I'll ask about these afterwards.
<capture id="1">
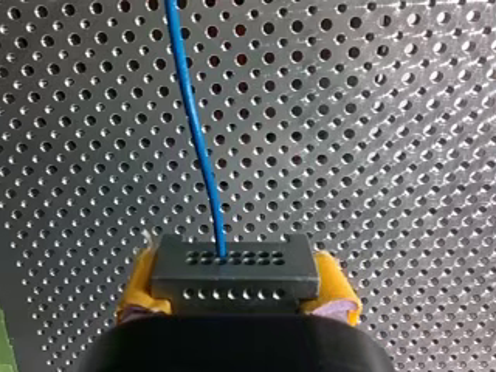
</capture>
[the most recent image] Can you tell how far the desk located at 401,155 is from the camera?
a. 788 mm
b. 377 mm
b.
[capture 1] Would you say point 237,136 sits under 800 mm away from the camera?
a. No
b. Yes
b.
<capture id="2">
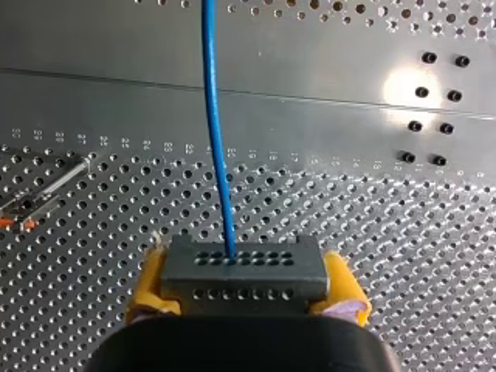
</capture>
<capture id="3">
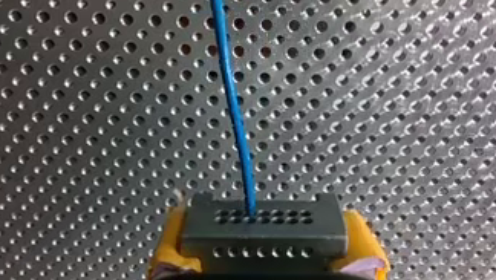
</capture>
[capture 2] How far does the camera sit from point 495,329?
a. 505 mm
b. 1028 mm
a.
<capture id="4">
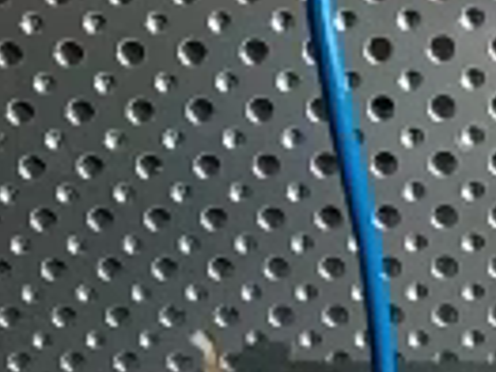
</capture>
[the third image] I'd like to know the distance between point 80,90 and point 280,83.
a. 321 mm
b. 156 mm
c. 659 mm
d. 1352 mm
b.
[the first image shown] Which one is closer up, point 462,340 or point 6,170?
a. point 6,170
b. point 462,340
a.
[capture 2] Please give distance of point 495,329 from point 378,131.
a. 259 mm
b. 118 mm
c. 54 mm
a.
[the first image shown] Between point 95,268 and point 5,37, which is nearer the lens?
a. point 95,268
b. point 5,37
b.
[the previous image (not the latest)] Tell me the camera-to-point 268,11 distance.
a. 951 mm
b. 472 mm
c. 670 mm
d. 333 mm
d.
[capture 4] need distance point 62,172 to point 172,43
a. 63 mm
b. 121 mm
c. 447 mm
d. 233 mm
a.
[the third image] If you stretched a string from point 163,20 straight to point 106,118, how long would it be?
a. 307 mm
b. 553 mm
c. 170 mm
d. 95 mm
d.
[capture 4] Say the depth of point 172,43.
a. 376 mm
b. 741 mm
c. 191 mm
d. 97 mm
a.
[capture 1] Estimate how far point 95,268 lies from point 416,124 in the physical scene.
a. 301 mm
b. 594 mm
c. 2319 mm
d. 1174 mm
a.
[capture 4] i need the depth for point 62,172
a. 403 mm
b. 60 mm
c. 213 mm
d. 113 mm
a.
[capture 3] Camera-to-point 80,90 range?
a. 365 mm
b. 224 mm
a.
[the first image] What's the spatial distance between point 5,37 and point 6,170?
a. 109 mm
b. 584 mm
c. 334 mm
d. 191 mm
a.
